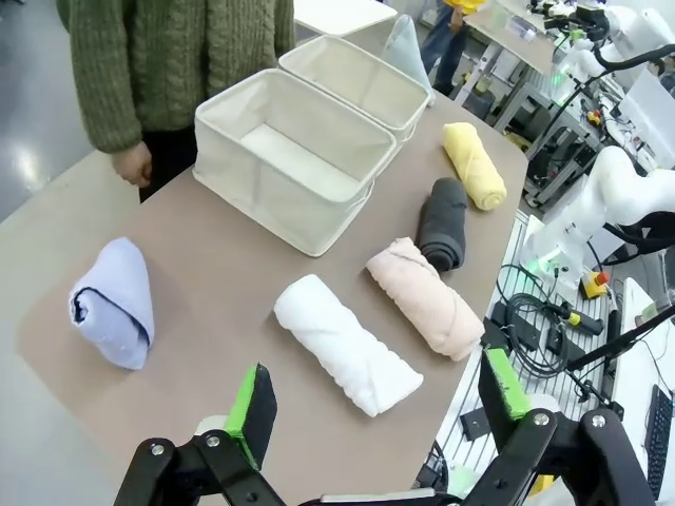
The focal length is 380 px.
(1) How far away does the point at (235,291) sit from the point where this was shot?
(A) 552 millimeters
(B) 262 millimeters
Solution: A
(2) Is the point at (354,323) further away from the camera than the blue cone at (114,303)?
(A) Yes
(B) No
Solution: A
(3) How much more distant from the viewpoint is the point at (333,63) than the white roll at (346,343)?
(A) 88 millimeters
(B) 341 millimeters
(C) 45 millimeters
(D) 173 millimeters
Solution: B
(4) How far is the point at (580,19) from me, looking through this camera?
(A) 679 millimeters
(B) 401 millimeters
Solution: A
